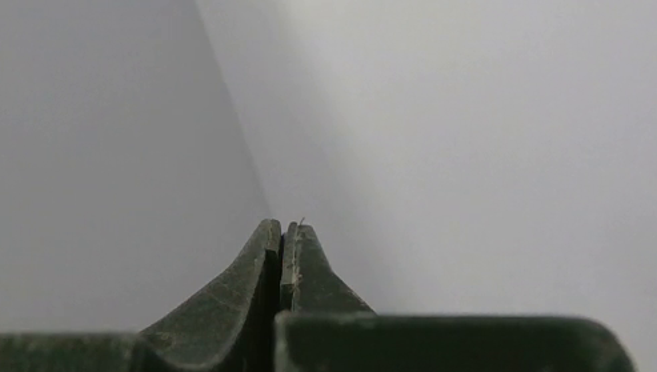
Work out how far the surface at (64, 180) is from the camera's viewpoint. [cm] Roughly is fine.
I'd say 68 cm.
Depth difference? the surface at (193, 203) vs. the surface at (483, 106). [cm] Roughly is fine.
Around 41 cm deeper.
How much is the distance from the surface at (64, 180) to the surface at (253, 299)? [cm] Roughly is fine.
Close to 67 cm.
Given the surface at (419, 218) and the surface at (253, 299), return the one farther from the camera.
It's the surface at (419, 218).
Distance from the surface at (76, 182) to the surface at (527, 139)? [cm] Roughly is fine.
They're about 55 cm apart.
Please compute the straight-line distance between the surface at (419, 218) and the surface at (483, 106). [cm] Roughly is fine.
14 cm
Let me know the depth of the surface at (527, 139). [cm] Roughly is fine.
That's 34 cm.
